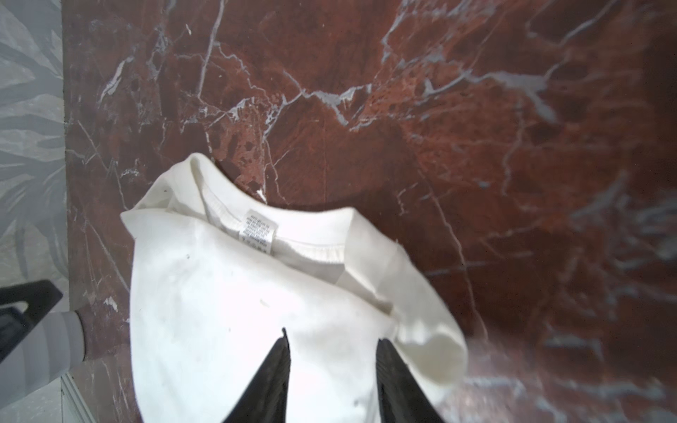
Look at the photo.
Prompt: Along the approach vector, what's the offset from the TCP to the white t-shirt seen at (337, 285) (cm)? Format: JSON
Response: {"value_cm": 3.5}

